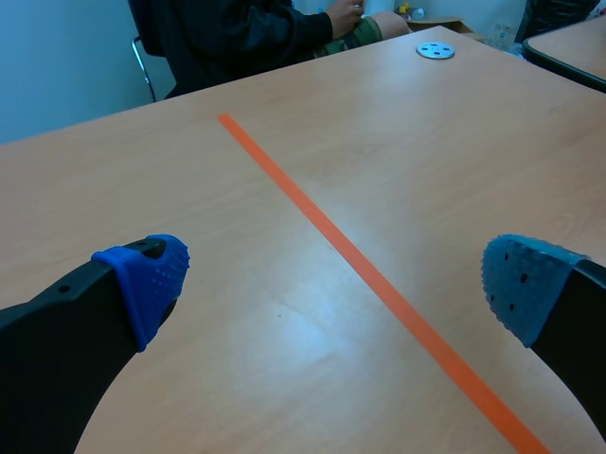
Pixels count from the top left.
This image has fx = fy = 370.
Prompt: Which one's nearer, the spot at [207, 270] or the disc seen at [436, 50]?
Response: the spot at [207, 270]

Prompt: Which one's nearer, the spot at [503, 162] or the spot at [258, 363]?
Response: the spot at [258, 363]

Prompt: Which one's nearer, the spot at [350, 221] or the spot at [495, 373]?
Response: the spot at [495, 373]

